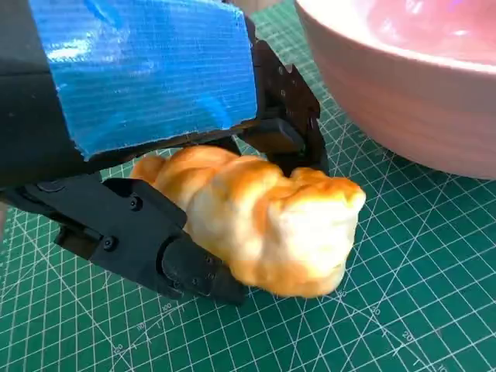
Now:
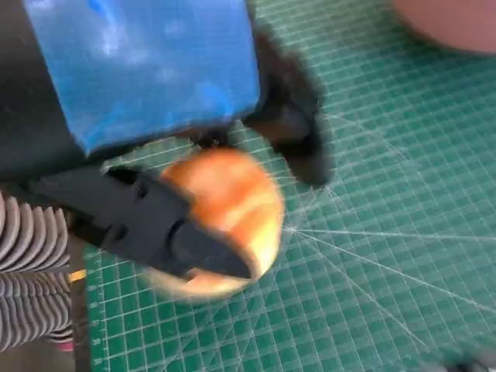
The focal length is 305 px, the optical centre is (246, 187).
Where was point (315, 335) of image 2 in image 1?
out of view
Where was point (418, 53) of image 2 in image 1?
[417, 171]
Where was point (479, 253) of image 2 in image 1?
out of view
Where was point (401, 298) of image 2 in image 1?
out of view
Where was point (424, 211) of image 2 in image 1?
out of view
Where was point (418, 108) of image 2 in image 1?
[436, 256]
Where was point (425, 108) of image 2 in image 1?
[445, 254]
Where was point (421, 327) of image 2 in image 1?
out of view
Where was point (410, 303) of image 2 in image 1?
out of view
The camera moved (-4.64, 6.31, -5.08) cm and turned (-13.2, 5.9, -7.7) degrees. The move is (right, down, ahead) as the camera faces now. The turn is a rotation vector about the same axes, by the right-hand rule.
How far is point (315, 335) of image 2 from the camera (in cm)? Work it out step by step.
In image 1: out of view, so can't triangulate
Depth ≈ 15.8 cm
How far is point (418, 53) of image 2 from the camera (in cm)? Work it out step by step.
In image 1: (417, 171)
Lens distortion: small
Corrected for the turn = (417, 171) rotated by (13.2, -5.9, 7.7) degrees = (387, 122)
Parallax in y = 122 − 53 = 69 px
Pixels from centre = 122 − 187 = -65 px
Depth = (focal length × move down − pixels from centre × move ahead) ÷ parallax = (305 × 6.31 − (-65) × (-5.08)) ÷ 69 = (1924.55 − 330.2) ÷ 69 = 1594.35 ÷ 69 = 23.1 cm
